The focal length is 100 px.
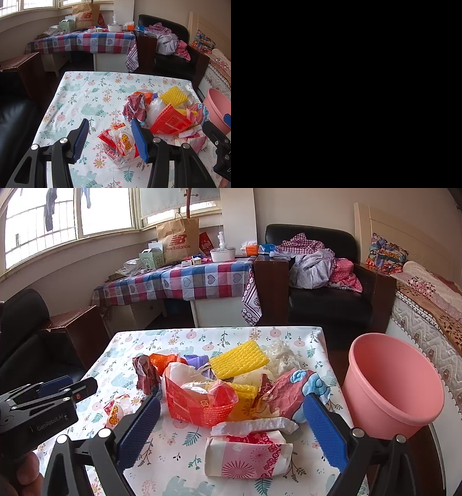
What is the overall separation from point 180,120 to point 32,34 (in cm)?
161.5

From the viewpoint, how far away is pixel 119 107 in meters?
0.268

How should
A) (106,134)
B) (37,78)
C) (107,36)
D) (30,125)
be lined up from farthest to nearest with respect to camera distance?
(107,36), (37,78), (30,125), (106,134)

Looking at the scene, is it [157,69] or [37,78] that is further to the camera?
[157,69]

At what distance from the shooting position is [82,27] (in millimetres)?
1040

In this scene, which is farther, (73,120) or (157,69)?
(157,69)

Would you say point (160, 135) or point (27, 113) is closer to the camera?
point (160, 135)

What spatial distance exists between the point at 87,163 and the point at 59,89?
0.236 meters

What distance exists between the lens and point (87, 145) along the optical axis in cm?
18.5

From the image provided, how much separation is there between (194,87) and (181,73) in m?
0.349

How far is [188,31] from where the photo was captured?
1.091 metres

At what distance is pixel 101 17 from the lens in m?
1.236

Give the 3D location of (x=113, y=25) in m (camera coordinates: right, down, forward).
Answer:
(-0.016, -0.735, 0.946)

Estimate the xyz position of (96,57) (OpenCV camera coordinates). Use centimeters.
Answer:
(-19.0, -37.8, 103.1)

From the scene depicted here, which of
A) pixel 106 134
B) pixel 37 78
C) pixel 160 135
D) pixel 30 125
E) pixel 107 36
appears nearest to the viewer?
pixel 106 134

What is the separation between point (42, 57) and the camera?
978 millimetres

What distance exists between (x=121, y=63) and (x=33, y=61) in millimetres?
817

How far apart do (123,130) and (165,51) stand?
3.346 ft

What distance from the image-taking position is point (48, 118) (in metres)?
0.211

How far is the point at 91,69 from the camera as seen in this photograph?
1.316 metres

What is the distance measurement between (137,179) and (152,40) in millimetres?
948

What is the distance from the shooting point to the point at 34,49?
0.877 metres

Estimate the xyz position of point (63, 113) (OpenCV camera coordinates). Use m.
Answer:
(-0.132, 0.050, 0.236)
